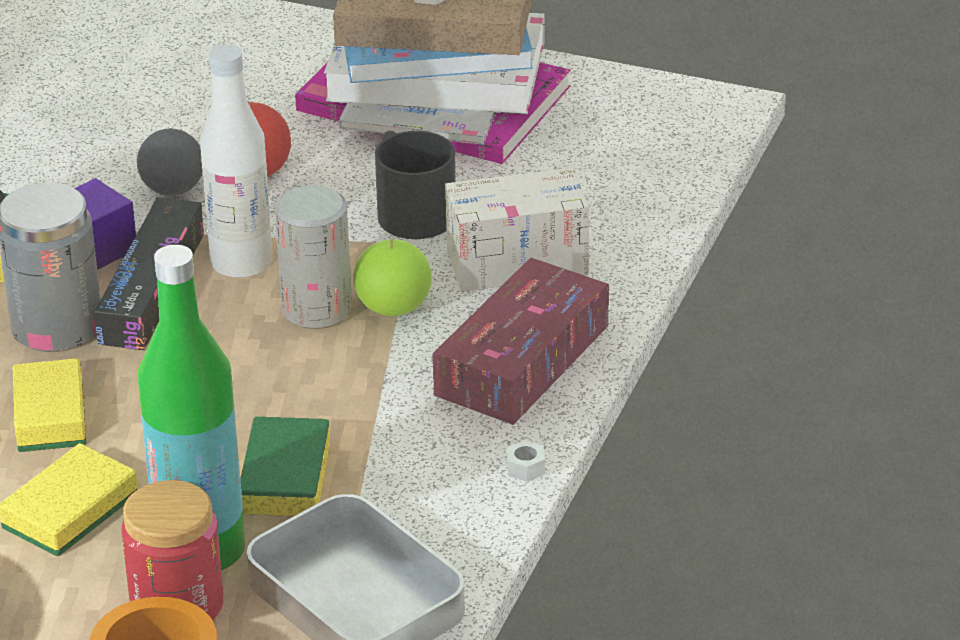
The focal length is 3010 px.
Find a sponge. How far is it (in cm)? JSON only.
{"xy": [68, 499], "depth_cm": 255.9}
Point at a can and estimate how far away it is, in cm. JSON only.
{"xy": [313, 256], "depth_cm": 274.0}
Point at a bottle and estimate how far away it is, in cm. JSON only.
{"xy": [234, 173], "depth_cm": 279.2}
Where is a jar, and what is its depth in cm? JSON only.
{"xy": [173, 545], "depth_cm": 240.1}
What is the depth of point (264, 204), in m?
2.83
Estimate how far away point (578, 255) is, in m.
2.84
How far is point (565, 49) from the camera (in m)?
4.66
